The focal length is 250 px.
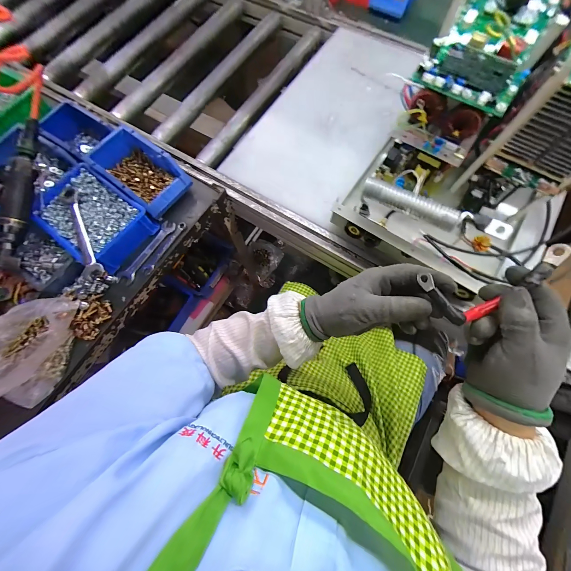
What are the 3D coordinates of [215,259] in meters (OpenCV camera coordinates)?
(-0.250, -0.092, 0.893)

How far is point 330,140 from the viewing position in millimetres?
583

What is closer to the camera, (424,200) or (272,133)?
(424,200)

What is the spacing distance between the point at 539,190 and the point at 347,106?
17.67 inches

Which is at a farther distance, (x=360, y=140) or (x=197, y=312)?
(x=197, y=312)

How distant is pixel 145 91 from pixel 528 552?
117.8 cm

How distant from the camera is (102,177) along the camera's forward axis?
482 mm

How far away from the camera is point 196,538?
154mm

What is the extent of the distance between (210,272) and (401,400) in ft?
2.254

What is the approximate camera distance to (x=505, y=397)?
0.235 meters

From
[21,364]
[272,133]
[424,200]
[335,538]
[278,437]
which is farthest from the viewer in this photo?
[272,133]

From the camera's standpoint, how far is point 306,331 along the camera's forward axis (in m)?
0.310

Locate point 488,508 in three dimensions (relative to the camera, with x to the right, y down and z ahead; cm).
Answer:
(20.5, 22.5, 25.1)

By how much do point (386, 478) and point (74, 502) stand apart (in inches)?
9.78

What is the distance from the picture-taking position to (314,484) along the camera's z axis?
0.197 meters

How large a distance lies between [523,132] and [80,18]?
4.502ft

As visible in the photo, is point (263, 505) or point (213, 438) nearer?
point (263, 505)

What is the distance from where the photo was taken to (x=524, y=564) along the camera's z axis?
0.789 feet

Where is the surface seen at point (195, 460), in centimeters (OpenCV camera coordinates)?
(-6.8, 13.2, 18.7)

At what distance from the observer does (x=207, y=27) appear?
0.800 metres

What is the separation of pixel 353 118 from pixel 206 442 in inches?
28.33

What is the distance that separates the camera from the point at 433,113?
0.398m

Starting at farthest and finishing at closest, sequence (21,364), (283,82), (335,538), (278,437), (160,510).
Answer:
1. (283,82)
2. (21,364)
3. (278,437)
4. (335,538)
5. (160,510)
